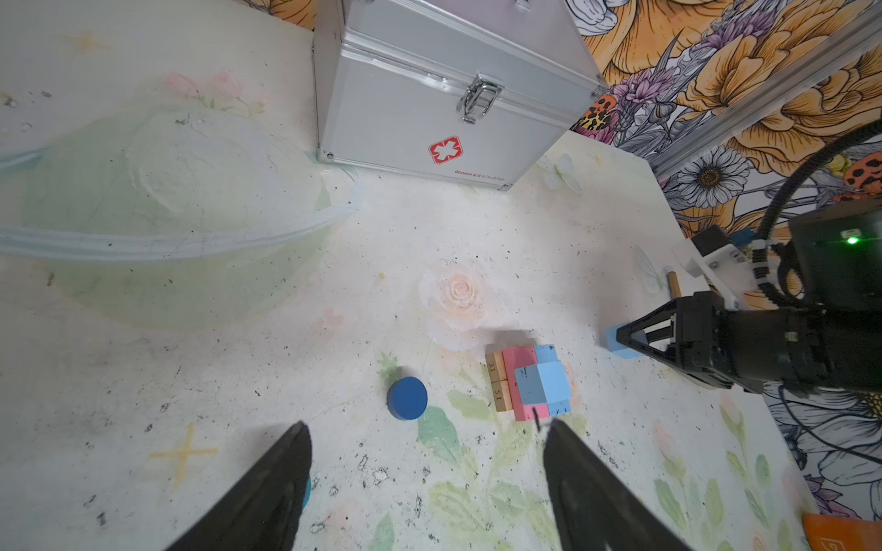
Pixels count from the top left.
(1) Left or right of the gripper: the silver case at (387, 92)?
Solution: Left.
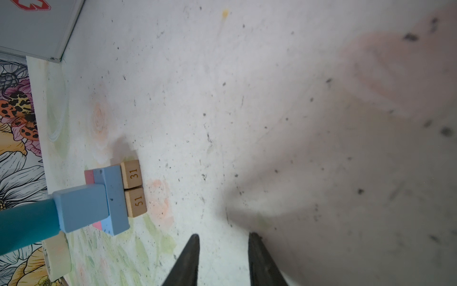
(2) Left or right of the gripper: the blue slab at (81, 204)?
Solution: Left.
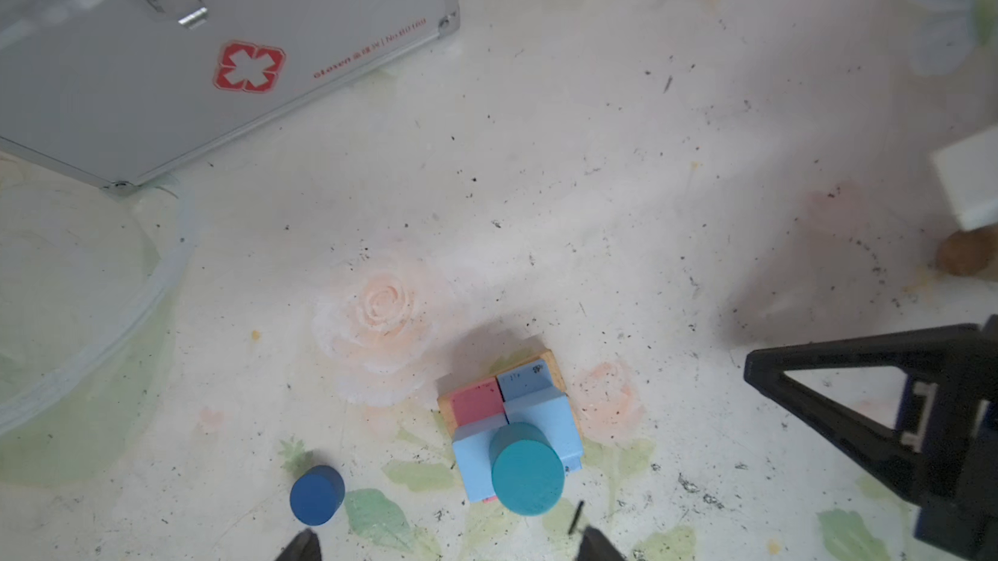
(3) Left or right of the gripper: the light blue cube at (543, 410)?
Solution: Right.
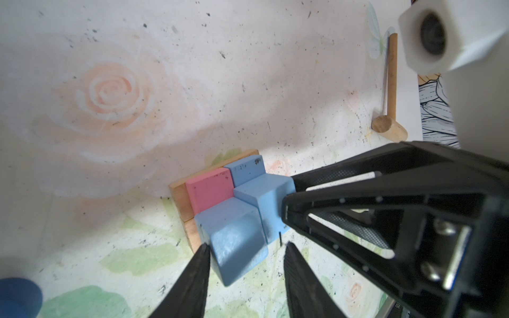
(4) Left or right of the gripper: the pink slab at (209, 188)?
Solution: Left.
